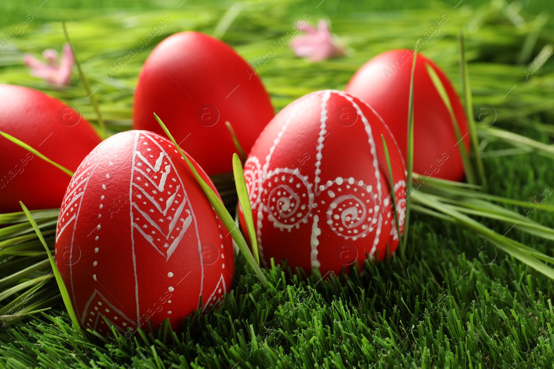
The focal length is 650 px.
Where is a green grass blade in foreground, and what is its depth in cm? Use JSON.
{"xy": [409, 156], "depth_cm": 18.1}
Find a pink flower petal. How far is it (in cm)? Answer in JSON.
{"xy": [317, 42], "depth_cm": 32.2}
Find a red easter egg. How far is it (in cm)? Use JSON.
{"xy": [140, 237], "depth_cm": 15.2}
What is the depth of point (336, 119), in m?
0.173
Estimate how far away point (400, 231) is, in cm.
18.5
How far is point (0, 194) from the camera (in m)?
0.183
